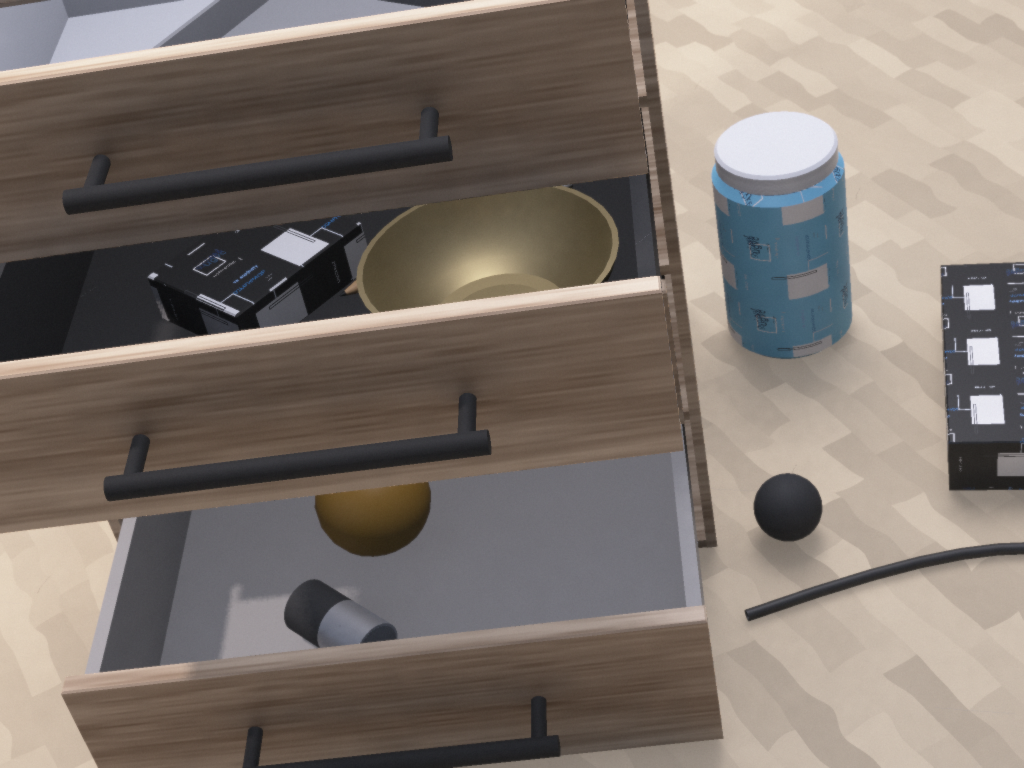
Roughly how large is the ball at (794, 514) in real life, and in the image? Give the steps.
Real size ≈ 3.9 cm
Edge pixels: (763, 483), (811, 531)
Size in pixels = √((811 − 763)² + (531 − 483)²) = 68 px
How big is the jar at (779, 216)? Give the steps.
Real size ≈ 16.0 cm
Edge pixels: (774, 112), (787, 358)
Size in pixels = √((787 − 774)² + (358 − 112)²) = 246 px
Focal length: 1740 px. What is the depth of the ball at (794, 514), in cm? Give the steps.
Distance = focal length × real size ÷ size in pixels = 1740 × 3.9 ÷ 68 = 99.8 cm
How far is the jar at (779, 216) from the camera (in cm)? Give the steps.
Distance = focal length × real size ÷ size in pixels = 1740 × 16.0 ÷ 246 = 113.2 cm
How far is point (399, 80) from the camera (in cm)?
75.2
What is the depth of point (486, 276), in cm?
90.6
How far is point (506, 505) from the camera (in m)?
1.07
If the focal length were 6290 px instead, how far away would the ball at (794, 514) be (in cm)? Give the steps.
Distance = focal length × real size ÷ size in pixels = 6290 × 3.9 ÷ 68 = 360.8 cm
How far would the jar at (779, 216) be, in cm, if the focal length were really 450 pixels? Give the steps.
Distance = focal length × real size ÷ size in pixels = 450 × 16.0 ÷ 246 = 29.3 cm
